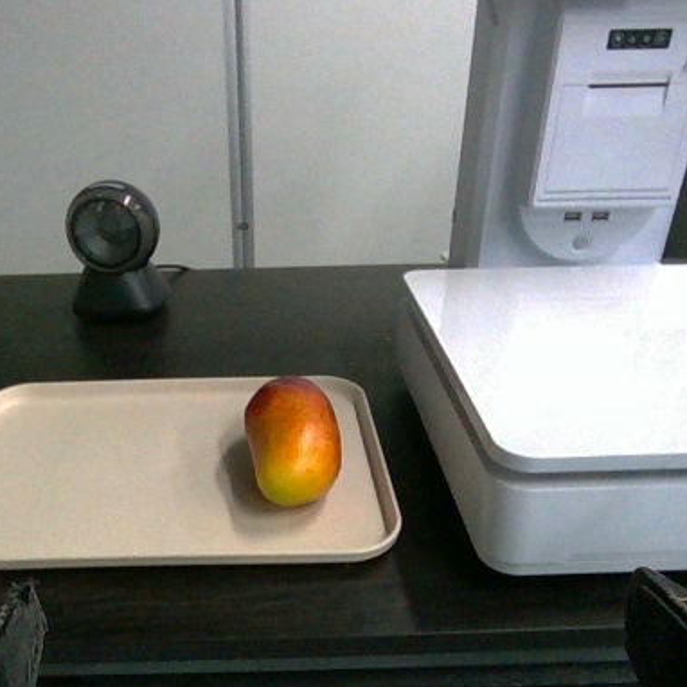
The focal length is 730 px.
[request] Set the gripper width for the mango: how wide is it? (Unit: centimetres)
[reply] 5.7
[request] Give me the range from the camera to the mango. (Unit: centimetres)
[reply] 43.8
[request] Which has more distance from the camera: the round black scanner or the beige tray?
[reply] round black scanner
[request] Distance from the round black scanner to the mango? (Unit: centimetres)
[reply] 37.5
